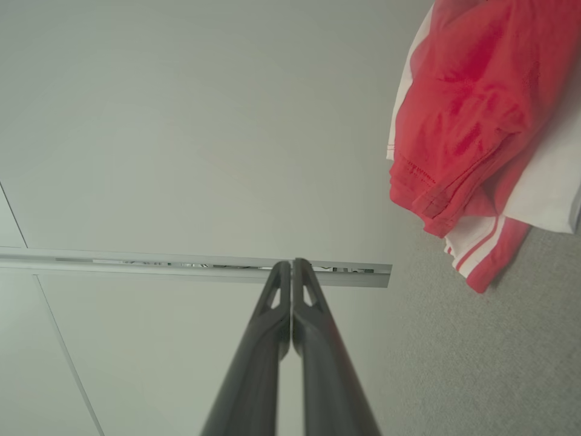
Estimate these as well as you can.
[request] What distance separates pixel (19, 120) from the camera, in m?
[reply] 0.633
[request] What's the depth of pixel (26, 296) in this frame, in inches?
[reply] 31.5
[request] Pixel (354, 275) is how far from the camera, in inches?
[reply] 30.3
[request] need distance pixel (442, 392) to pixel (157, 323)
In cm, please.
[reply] 78.2
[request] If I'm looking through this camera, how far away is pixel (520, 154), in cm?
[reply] 18.0
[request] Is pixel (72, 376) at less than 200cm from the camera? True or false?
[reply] true
